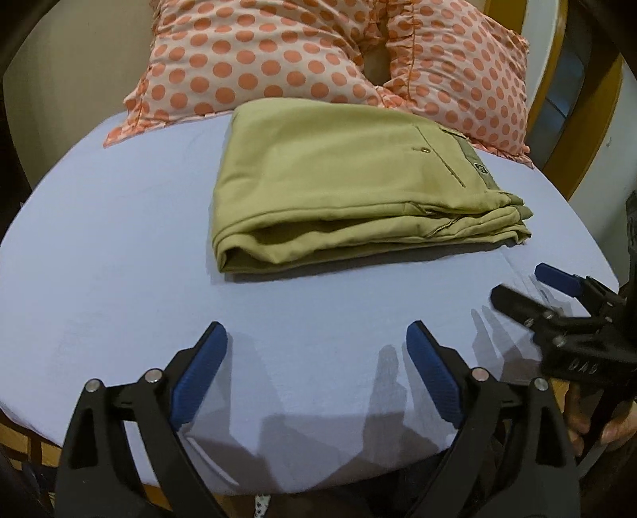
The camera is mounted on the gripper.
**From the camera's point of view, is the point at (x=366, y=163) or the light blue sheet @ (x=119, y=259) farther away? Write "none" for anything that's not in the picture.**
The point at (x=366, y=163)

